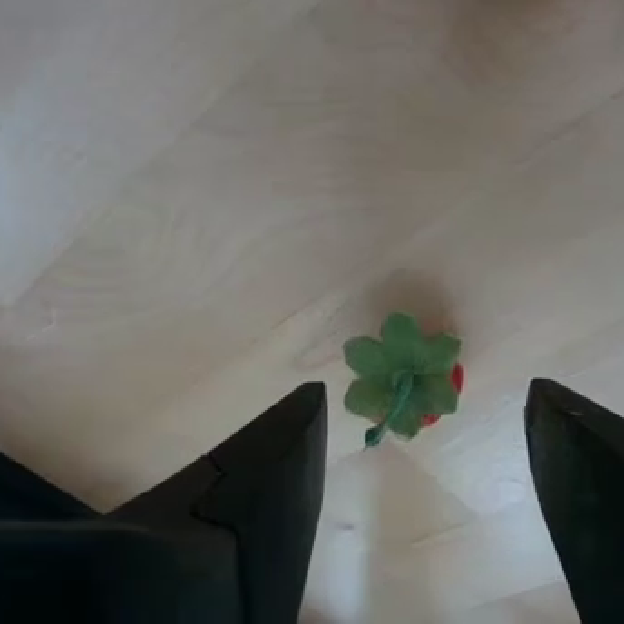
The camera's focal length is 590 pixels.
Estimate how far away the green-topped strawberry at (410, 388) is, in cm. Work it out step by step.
Physical size: about 2.4 cm
Endpoints: (381, 332), (430, 426)
Size in the image = sqrt((430 - 381)^2 + (426 - 332)^2) = 106 px
Distance = focal length * physical size / size in the image = 590 * 2.4 / 106 = 13.4 cm
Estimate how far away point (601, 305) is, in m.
0.134
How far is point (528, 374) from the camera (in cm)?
14.9
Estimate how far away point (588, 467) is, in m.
0.078
